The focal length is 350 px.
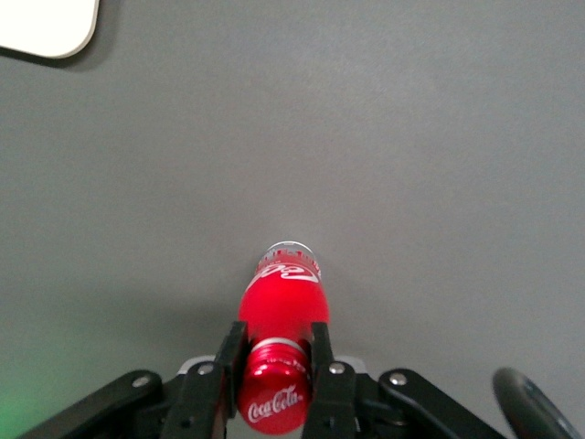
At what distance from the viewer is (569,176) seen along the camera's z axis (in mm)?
300

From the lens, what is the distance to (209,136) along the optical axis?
29.2 cm

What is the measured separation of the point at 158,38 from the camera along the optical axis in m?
0.280

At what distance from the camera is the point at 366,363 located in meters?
0.318

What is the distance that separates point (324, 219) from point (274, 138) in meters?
0.079

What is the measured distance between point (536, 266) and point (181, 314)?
0.317 meters

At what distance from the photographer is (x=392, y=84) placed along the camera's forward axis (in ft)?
0.948

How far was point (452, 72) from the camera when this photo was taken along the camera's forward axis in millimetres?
288

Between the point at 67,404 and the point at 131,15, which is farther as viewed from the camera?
the point at 67,404

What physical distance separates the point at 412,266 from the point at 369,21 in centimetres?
20.7

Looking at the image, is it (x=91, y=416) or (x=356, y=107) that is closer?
(x=91, y=416)

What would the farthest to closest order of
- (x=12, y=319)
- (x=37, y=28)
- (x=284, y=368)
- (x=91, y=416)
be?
(x=12, y=319) → (x=37, y=28) → (x=284, y=368) → (x=91, y=416)

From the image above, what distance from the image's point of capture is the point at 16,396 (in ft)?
1.025

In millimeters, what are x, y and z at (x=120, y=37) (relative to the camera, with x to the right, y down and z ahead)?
(-141, -146, 279)

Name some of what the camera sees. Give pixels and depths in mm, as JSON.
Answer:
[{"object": "cream tray", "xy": [47, 23], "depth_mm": 272}, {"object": "coke bottle", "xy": [279, 306], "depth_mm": 158}]

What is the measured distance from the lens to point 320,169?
0.974ft

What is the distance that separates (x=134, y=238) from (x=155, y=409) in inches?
9.55

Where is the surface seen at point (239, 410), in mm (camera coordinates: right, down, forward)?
(-20, 66, 121)
